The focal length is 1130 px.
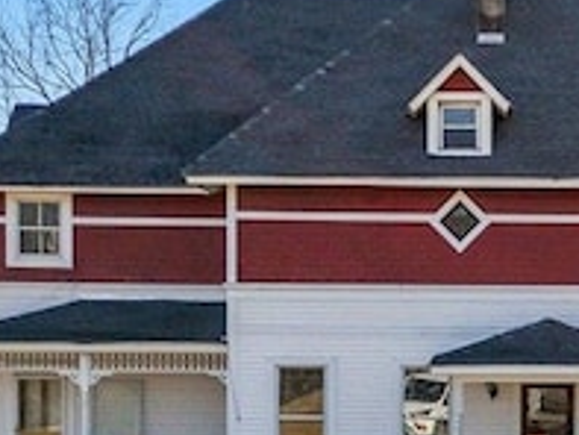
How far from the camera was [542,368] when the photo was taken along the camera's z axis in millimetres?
15217

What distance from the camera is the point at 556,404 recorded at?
16684mm

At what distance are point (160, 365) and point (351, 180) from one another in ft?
14.0

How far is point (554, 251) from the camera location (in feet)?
54.8

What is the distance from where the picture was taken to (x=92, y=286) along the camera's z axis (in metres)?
20.0

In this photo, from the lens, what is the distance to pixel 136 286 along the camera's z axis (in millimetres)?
19921

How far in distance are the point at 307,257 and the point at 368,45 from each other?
154 inches

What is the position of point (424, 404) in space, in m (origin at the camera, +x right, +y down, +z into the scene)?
(2.04, 2.82, 16.91)

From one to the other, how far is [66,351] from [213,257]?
3.09 metres

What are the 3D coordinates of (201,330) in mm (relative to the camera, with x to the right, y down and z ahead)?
(-1364, 1813, 18381)

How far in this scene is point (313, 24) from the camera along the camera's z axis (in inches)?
890

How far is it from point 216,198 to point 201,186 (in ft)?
6.99

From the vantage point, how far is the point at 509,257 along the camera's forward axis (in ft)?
55.2

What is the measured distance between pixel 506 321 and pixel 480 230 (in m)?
1.44

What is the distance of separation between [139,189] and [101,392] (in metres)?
3.47

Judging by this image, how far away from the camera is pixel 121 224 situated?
19980mm

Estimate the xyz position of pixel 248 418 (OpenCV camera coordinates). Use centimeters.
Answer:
(-61, 303, 1715)

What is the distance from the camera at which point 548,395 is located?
657 inches
